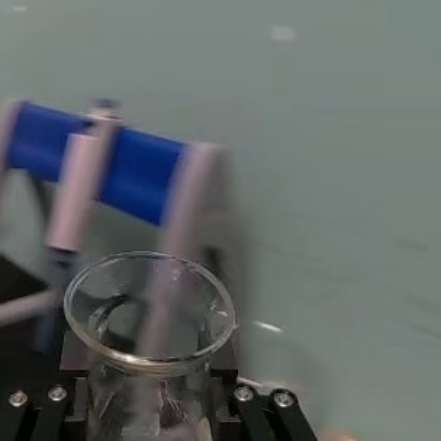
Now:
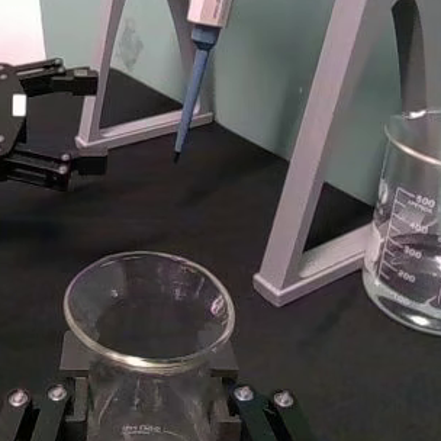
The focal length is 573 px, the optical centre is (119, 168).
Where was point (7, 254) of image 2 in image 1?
out of view
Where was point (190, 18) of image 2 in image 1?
[53, 243]
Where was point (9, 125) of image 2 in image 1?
out of view
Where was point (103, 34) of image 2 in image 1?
out of view
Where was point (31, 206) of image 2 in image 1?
out of view
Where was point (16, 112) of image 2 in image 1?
out of view
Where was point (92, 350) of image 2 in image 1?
on the gripper
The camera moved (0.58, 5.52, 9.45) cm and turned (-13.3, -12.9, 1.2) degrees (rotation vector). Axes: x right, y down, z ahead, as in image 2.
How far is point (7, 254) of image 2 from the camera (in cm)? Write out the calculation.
In image 1: out of view, so can't triangulate
Depth by eye ≈ 44.2 cm
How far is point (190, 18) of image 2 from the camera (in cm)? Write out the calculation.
In image 1: (53, 243)
Lens distortion: small
Without the rotation = (53, 243) rotated by (13.3, 12.9, -1.2) degrees = (183, 109)
Parallax in y = 109 - 18 = 91 px
Pixels from centre = 109 - 168 = -59 px
Depth = (focal length × move down - pixels from centre × move ahead) / parallax = (573 × 5.52 - (-59) × 9.45) / 91 = (3162.96 - (-557.55)) / 91 = 3720.51 / 91 = 40.9 cm
